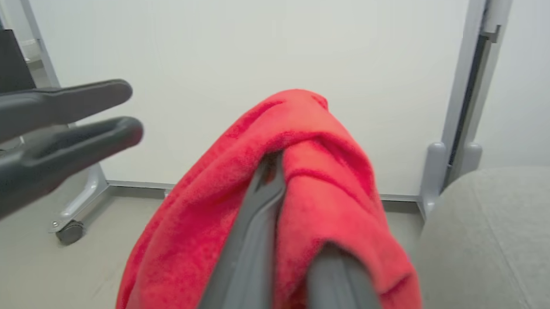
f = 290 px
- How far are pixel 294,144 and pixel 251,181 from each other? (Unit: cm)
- 1.8cm.
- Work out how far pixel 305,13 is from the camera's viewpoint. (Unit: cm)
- 56.0cm.
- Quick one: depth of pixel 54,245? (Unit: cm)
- 82.7cm.
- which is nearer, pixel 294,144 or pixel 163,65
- Pixel 294,144.
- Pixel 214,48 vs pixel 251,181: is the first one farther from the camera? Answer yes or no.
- Yes.
